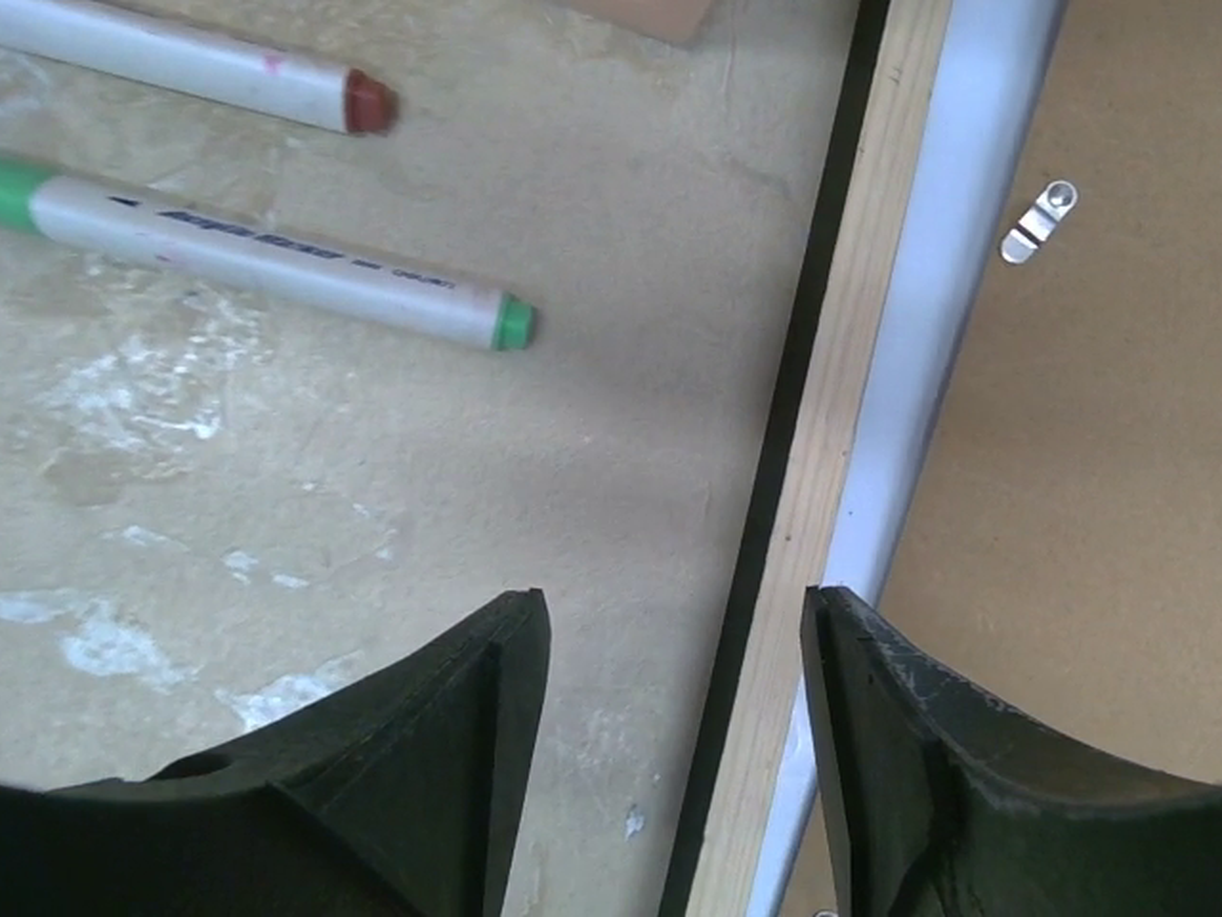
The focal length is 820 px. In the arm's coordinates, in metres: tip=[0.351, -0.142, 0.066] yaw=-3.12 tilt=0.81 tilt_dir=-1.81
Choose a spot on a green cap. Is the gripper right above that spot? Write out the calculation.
Green cap: pixel (514, 319)
Going straight down, the gripper lands at: (631, 557)
Gap right in the picture: about -0.027 m
Gap up in the picture: about 0.055 m
Picture right, in the arm's axes = (cos(yaw), sin(yaw)) = (cos(-3.12), sin(-3.12)) = (-1.000, -0.022)
Picture up, in the arm's axes = (-sin(yaw), cos(yaw)) = (0.022, -1.000)
Move = gap right * picture right + gap up * picture up = -0.027 * (-1.000, -0.022) + 0.055 * (0.022, -1.000) = (0.028, -0.054) m
Goal = tip + move = (0.351, -0.142) + (0.028, -0.054) = (0.379, -0.196) m
Length of the move = sqrt(0.028^2 + (-0.054)^2) = 0.061 m
Lined up (within 0.02 m)? 0.061 >= 0.02, so no
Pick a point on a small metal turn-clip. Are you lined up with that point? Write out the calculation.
Small metal turn-clip: pixel (1060, 195)
Going straight down, the gripper lands at: (631, 557)
Gap right in the picture: about 0.112 m
Gap up in the picture: about 0.094 m
Picture right, in the arm's axes = (cos(yaw), sin(yaw)) = (cos(-3.12), sin(-3.12)) = (-1.000, -0.022)
Picture up, in the arm's axes = (-sin(yaw), cos(yaw)) = (0.022, -1.000)
Move = gap right * picture right + gap up * picture up = 0.112 * (-1.000, -0.022) + 0.094 * (0.022, -1.000) = (-0.110, -0.096) m
Goal = tip + move = (0.351, -0.142) + (-0.110, -0.096) = (0.241, -0.238) m
Length of the move = sqrt((-0.110)^2 + (-0.096)^2) = 0.146 m
Lined up (within 0.02 m)? 0.146 >= 0.02, so no
